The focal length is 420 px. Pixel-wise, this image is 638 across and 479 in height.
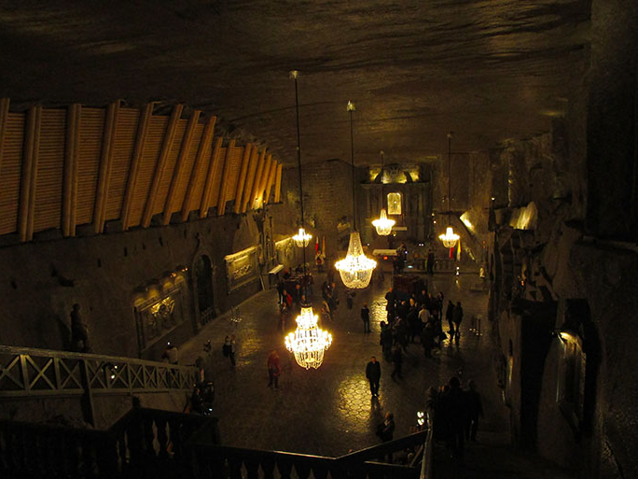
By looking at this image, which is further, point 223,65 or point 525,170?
point 525,170

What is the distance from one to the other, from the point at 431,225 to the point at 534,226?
15670 millimetres

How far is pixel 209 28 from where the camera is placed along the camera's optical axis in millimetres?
4619

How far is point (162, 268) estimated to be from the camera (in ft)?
37.1

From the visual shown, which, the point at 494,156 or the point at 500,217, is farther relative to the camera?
the point at 494,156

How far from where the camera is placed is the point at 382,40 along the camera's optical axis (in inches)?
205

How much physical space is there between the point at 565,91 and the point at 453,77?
2.23 meters

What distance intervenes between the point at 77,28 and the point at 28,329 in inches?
225

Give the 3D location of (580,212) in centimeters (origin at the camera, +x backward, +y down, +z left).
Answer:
(-523, -34, -329)

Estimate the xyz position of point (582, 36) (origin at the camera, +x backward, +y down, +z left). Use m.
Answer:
(-5.05, -2.47, -3.21)

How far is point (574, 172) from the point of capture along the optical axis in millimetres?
5589

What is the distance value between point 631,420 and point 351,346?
8.44m

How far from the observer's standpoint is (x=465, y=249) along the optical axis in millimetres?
18297

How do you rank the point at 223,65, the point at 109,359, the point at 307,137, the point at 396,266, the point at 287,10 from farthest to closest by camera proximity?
the point at 396,266 > the point at 307,137 > the point at 109,359 > the point at 223,65 > the point at 287,10

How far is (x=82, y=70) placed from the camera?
550 centimetres

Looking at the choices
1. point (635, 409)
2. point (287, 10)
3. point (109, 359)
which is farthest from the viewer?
point (109, 359)

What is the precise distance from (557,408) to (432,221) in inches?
732

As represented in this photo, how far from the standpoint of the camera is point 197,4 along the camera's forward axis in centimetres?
398

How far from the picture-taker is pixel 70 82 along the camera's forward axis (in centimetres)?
588

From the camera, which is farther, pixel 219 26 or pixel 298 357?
pixel 298 357

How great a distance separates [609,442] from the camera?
341cm

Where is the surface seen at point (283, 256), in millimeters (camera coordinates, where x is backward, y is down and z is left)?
(-18645, 732, 1557)

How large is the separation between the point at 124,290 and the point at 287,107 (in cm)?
561
